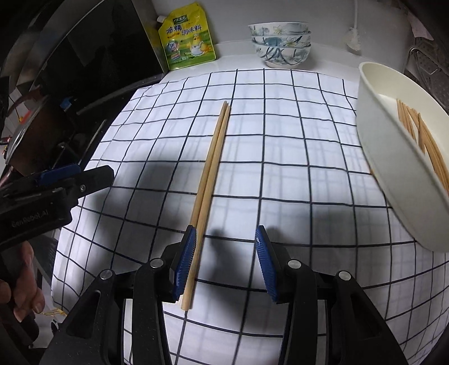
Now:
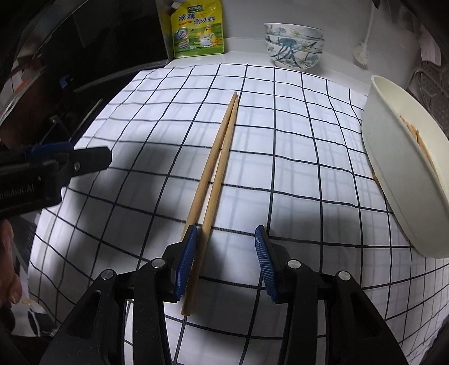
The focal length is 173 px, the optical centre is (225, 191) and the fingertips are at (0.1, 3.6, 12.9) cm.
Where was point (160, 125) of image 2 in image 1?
[158, 143]
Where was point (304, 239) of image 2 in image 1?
[292, 243]
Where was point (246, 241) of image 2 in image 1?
[238, 247]
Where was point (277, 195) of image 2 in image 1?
[265, 202]
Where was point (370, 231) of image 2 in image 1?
[366, 229]
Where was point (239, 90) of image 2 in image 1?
[229, 99]
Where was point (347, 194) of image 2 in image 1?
[340, 193]
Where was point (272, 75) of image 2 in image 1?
[262, 77]
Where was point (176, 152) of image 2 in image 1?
[174, 168]
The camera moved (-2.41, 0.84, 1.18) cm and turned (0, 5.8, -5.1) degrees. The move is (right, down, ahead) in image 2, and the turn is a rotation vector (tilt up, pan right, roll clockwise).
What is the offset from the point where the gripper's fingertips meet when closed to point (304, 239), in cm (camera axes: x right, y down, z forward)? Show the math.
Match in image 1: (292, 243)
Lens distortion: noticeable, but triangulation still works here
Corrected for the turn = (292, 243) rotated by (0, -5.8, 5.1) degrees = (268, 246)
Disparity in x = 268 − 304 = -36 px
Pixels from centre = 268 − 225 = 43 px
Depth = (focal length × move right − pixels from centre × move ahead) ÷ disparity = (173 × (-2.41) − 43 × 1.18) ÷ (-36) = (-416.93 − 50.74) ÷ (-36) = -467.67 ÷ (-36) = 13.0 cm
Right of the camera ≈ 6.6 cm
Down from the camera ≈ 4.0 cm
From the fingertips = (right, down, depth) − fingertips = (6.6, 4.0, 13.0) − (0.1, 3.6, 12.9) = (6.5, 0.4, 0.1) cm
Between the fingers? no
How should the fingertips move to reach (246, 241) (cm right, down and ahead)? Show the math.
Match in image 1: (238, 247)
Lens distortion: small
Corrected for the turn = (238, 247) rotated by (0, -5.8, 5.1) degrees = (215, 247)
Disparity in x = 215 − 246 = -31 px
Pixels from centre = 215 − 225 = -10 px
Depth = (focal length × move right − pixels from centre × move ahead) ÷ disparity = (173 × (-2.41) − (-10) × 1.18) ÷ (-31) = (-416.93 − (-11.8)) ÷ (-31) = -405.13 ÷ (-31) = 13.1 cm
Right of the camera = (x − centre x) × depth ÷ focal length = (246 − 225) × 13.1 ÷ 173 = 1.6 cm
Down from the camera = (y − centre y) × depth ÷ focal length = (241 − 191) × 13.1 ÷ 173 = 3.8 cm
From the fingertips = (right, down, depth) − fingertips = (1.6, 3.8, 13.1) − (0.1, 3.6, 12.9) = (1.5, 0.2, 0.2) cm
Between the fingers? yes
